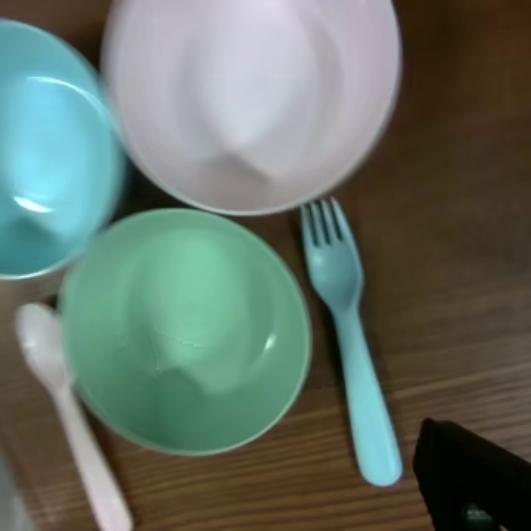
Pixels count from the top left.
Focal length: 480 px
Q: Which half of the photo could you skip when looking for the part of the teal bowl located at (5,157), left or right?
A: Right.
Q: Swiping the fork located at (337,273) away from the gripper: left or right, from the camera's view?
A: Right.
